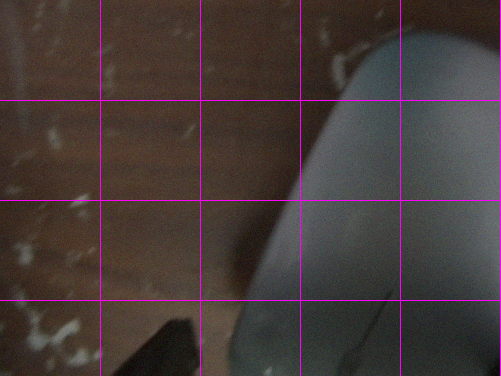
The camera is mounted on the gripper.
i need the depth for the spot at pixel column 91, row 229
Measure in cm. 13.0
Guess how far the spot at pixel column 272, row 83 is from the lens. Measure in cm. 9.3
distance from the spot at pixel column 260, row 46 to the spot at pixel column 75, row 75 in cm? 6.0
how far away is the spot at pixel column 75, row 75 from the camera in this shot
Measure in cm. 11.7
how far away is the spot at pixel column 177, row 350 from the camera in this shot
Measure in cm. 10.2
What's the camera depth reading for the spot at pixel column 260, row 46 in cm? 9.2
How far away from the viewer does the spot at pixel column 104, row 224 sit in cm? 12.7
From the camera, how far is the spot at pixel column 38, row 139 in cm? 12.9
